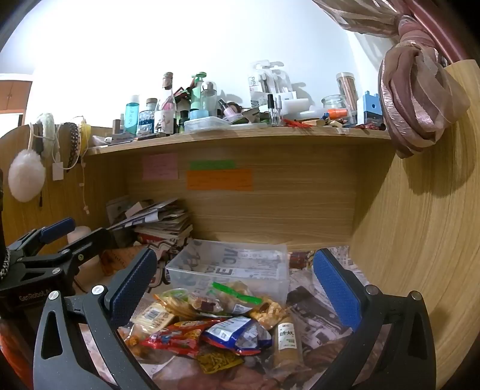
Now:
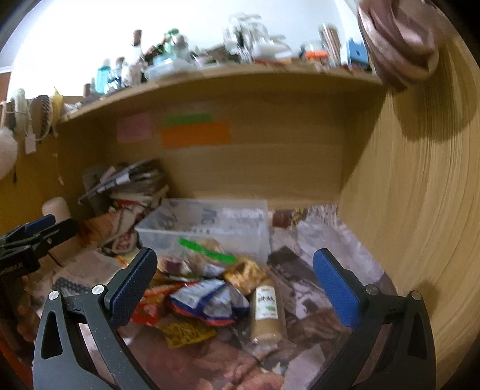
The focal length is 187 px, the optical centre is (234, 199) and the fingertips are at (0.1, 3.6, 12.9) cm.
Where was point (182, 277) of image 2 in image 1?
[212, 314]
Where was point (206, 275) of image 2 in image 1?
[234, 313]
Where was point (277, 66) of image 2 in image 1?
[303, 128]
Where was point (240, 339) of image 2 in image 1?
[263, 366]
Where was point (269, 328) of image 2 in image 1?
[289, 356]
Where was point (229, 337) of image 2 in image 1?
[254, 364]
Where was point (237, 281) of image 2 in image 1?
[262, 318]
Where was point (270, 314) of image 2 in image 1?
[290, 345]
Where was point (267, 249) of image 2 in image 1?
[285, 289]
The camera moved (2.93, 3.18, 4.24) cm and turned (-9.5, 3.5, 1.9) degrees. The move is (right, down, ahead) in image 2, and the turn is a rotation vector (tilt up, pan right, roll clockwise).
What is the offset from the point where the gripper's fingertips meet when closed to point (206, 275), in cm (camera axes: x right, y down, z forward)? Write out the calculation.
Same point in image 1: (234, 313)
Lens distortion: too large to triangulate
Depth ≈ 25.7 cm
Right of the camera ≈ -4.2 cm
Down from the camera ≈ 11.2 cm
Offset = (right, down, depth) - fingertips = (-4.2, 11.2, 25.7) - (0.1, 3.6, 12.9) = (-4.3, 7.6, 12.8) cm
If I closed now, would that point be between the fingertips? no
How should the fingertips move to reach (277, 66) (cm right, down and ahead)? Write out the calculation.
Same point in image 1: (303, 128)
Lens distortion: too large to triangulate
Depth ≈ 21.2 cm
Right of the camera ≈ 6.1 cm
Down from the camera ≈ -19.2 cm
Offset = (right, down, depth) - fingertips = (6.1, -19.2, 21.2) - (0.1, 3.6, 12.9) = (6.0, -22.8, 8.3) cm
If I closed now, would that point be between the fingertips? no
